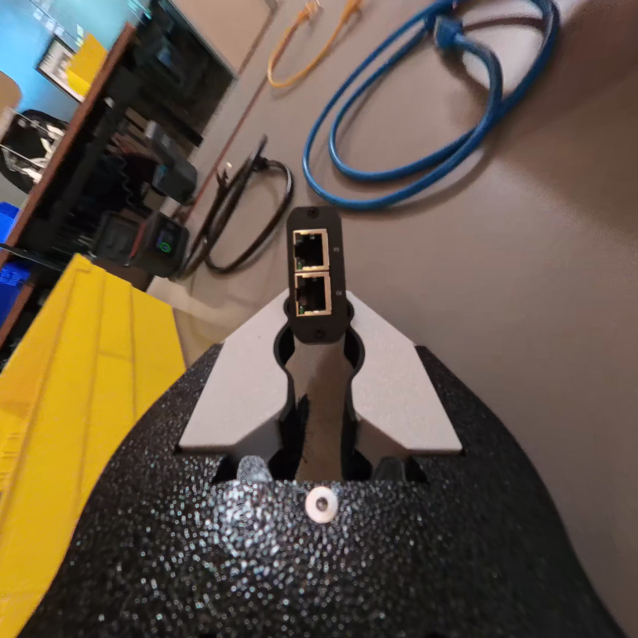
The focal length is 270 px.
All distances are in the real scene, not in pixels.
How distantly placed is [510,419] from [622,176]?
0.345 feet

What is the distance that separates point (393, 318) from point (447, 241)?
49 millimetres

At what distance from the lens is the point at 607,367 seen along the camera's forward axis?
0.090 meters

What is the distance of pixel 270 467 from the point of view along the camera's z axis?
0.151 meters

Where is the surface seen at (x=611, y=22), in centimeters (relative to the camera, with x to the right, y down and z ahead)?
(14.0, -14.1, 12.7)

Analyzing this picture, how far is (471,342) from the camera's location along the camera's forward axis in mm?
118

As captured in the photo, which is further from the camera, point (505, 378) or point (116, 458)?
point (505, 378)

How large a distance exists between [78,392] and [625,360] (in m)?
0.255

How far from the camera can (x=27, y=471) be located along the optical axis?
0.379 ft

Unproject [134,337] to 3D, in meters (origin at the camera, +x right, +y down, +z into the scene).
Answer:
(-0.163, 0.016, 0.236)

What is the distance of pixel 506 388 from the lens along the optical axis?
0.105 metres

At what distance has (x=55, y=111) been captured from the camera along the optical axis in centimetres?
251.4

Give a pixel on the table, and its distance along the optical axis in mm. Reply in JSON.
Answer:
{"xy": [500, 310], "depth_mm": 115}

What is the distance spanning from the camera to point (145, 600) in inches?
1.54

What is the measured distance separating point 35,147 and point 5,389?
1.847 m

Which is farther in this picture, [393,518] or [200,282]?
[200,282]

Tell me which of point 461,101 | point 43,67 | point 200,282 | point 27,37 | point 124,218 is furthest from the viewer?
point 27,37

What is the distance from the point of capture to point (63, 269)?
124.9 cm

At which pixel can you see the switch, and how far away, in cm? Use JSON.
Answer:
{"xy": [315, 276], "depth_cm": 10.0}
